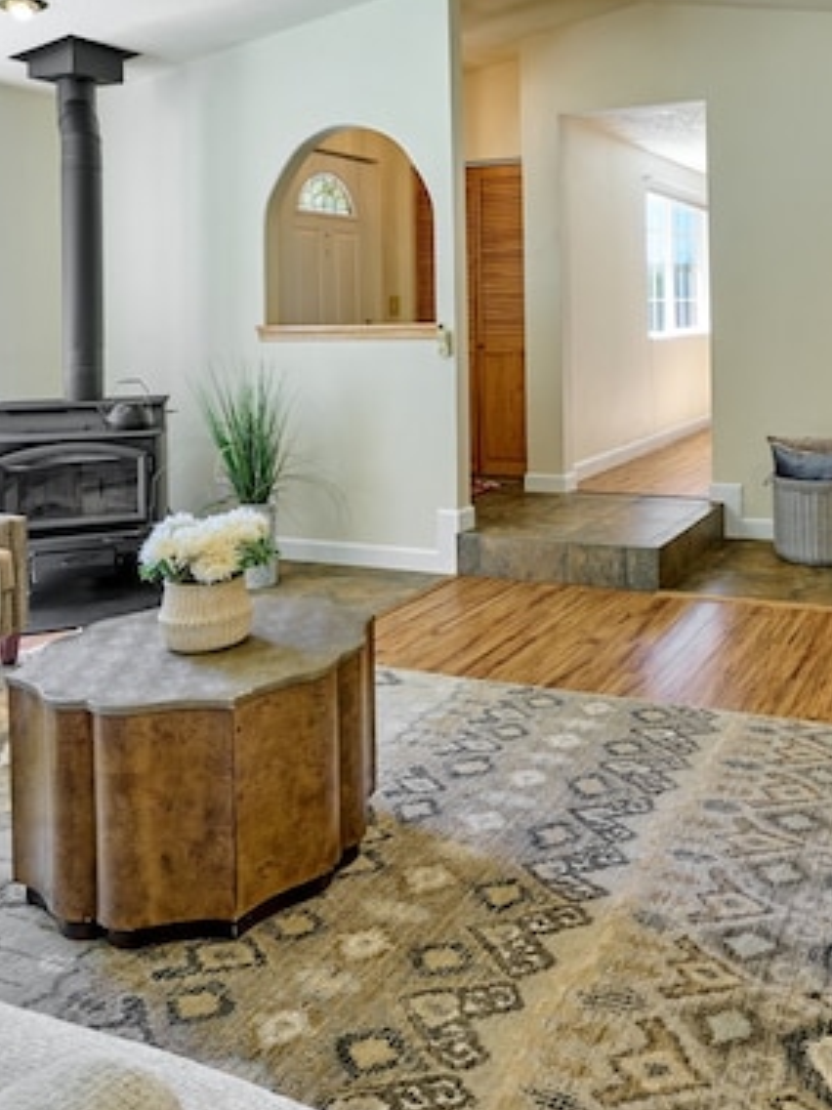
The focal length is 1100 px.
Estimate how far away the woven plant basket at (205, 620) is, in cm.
241.2
